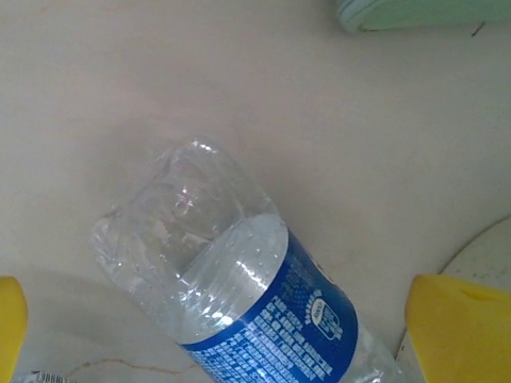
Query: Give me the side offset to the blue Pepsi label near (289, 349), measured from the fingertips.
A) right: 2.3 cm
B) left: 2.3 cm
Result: A
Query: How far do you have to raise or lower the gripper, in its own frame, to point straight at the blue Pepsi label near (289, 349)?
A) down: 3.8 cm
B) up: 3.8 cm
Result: A
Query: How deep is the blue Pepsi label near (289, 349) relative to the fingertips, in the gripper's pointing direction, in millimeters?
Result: 17 mm
